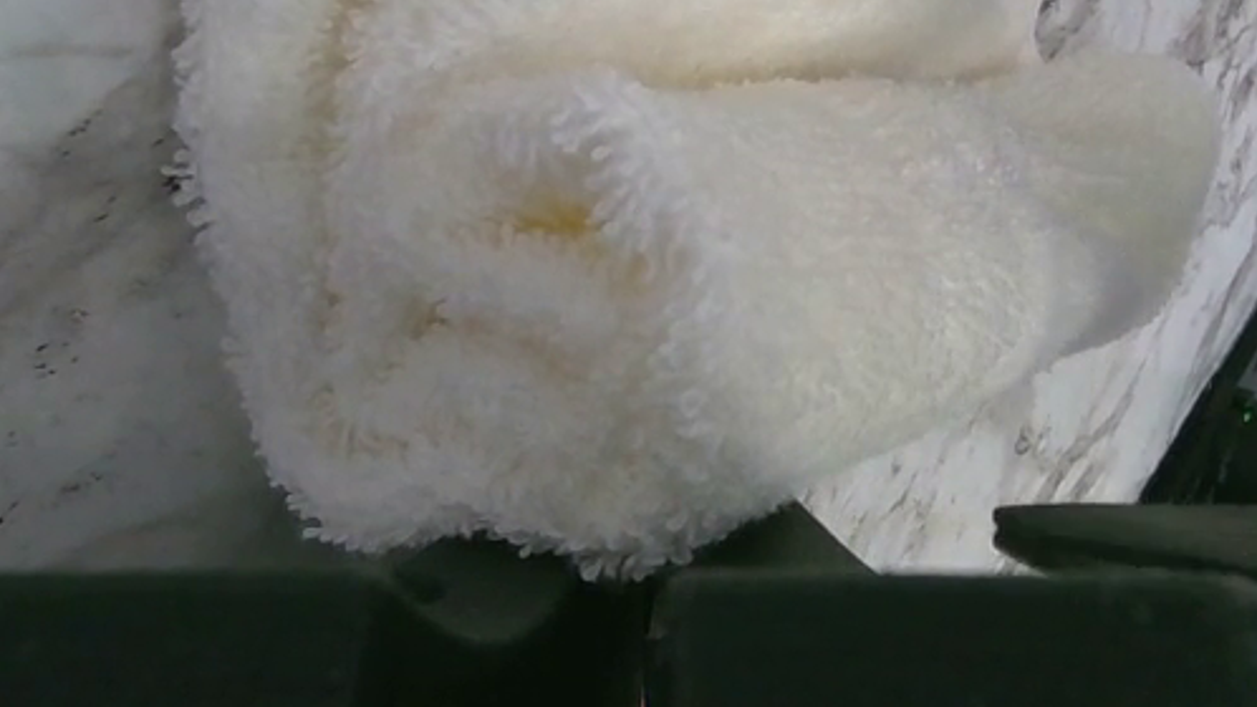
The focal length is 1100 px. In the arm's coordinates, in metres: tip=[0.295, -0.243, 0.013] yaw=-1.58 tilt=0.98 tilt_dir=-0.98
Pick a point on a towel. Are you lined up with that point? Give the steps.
Towel: at (667, 195)
Spot straight below the gripper: (636, 372)
Offset right in the image ≈ -0.039 m, ignoring height (the point only appears right of the landing spot because of the viewpoint)
Offset up in the image ≈ 0.046 m
Image right, in the arm's axes = (cos(yaw), sin(yaw)) = (cos(-1.58), sin(-1.58)) = (-0.009, -1.000)
Image up, in the arm's axes = (-sin(yaw), cos(yaw)) = (1.000, -0.009)
Move = offset right · image right + offset up · image up = -0.039 · (-0.009, -1.000) + 0.046 · (1.000, -0.009) = (0.046, 0.039) m
Goal = tip + move = (0.295, -0.243) + (0.046, 0.039) = (0.341, -0.204) m
Distance to move = √(0.046² + 0.039²) = 0.060 m
Lined up (within 0.02 m)? 0.060 ≥ 0.02, so no
